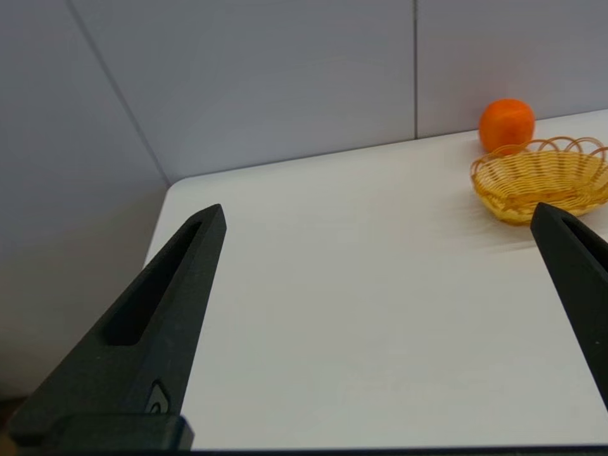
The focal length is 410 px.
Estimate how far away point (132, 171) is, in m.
0.634
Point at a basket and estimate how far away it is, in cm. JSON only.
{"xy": [551, 177], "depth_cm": 51.6}
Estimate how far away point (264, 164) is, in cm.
64.8
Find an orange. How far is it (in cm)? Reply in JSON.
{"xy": [506, 123], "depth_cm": 54.2}
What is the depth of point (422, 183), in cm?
56.8
